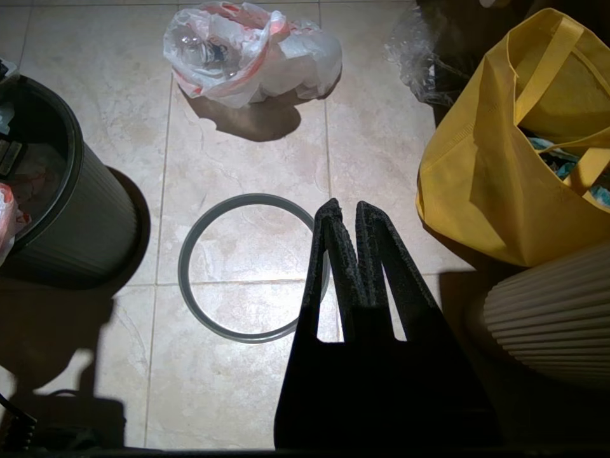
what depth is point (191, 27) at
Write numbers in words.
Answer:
eight hundred fifty-three millimetres
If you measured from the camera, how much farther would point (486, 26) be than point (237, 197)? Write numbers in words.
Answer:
one hundred forty-six millimetres
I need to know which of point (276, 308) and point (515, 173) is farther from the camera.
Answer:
point (276, 308)
